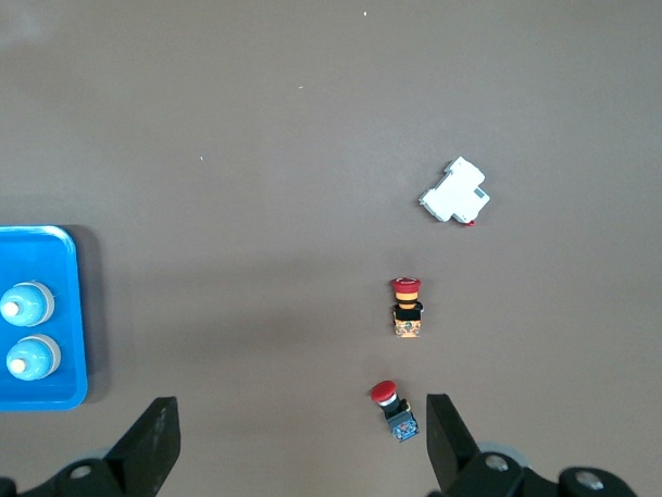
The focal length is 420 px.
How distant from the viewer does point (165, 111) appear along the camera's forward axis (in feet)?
1.900

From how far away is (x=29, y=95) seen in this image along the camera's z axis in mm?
584

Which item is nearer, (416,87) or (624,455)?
(416,87)

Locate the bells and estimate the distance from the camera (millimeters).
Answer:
(27, 302), 575 millimeters

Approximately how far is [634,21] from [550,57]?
113 mm

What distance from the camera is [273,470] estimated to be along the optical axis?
2.051 ft

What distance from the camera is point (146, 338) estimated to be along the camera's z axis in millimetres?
612

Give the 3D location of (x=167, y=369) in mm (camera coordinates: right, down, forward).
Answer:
(-240, 177, 615)

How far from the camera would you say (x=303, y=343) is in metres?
0.604

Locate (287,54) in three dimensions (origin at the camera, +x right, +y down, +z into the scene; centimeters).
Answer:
(-5.9, -26.2, 56.6)

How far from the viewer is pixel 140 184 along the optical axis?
59.0 cm

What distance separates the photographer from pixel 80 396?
0.589m

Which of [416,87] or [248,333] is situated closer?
[416,87]

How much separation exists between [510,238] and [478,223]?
0.049 meters

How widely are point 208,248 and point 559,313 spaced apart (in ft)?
1.651

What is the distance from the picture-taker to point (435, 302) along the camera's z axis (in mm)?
592

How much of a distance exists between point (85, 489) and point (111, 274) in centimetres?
57.2
